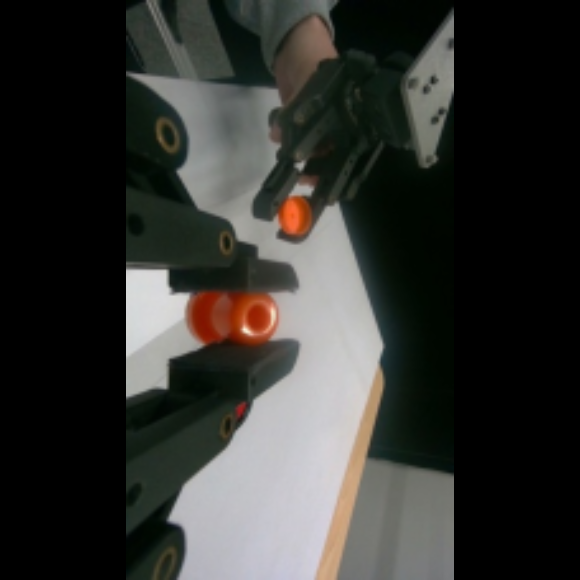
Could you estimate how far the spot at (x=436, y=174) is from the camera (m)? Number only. 0.641
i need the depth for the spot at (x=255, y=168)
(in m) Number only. 0.333
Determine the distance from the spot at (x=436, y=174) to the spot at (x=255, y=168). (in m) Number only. 0.486
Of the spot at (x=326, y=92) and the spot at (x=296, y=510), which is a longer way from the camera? spot at (x=296, y=510)
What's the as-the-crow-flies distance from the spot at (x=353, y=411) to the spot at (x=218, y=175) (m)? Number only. 0.382
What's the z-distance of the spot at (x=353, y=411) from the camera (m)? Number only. 0.457
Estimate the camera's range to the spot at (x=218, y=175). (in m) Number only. 0.282
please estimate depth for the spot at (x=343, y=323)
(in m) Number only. 0.473
